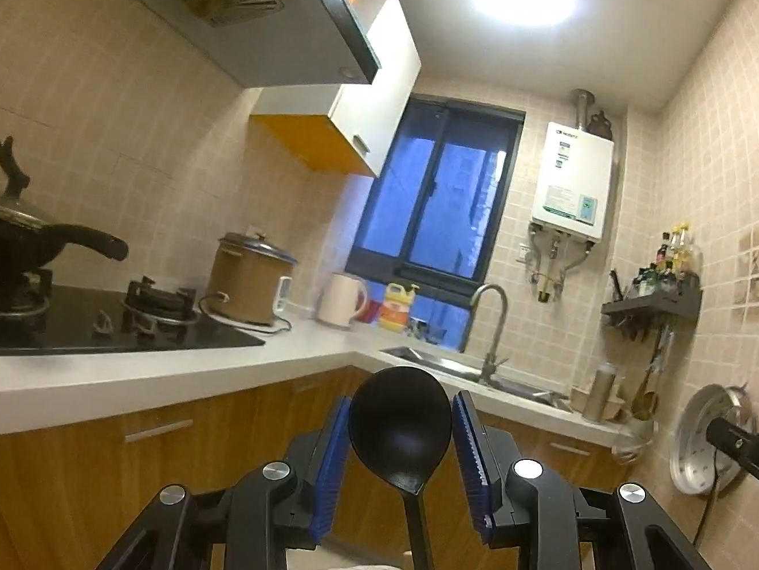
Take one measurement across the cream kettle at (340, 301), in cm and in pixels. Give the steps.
Actual size ≈ 20.6 cm
Edges: (320, 294), (364, 309)
Size in pixels = √((364 - 320)² + (309 - 294)²) = 46 px
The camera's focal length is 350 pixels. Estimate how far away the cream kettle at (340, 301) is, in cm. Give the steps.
Depth = focal length · actual size / size in pixels = 350 · 20.6 / 46 = 156.7 cm
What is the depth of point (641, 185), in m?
1.29
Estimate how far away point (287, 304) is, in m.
1.53
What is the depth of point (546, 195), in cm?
141.9
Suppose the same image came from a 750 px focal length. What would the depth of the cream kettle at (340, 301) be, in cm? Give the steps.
Depth = focal length · actual size / size in pixels = 750 · 20.6 / 46 = 335.9 cm
